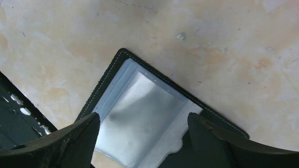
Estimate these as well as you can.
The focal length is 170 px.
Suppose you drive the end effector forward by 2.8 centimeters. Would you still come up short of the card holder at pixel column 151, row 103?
No
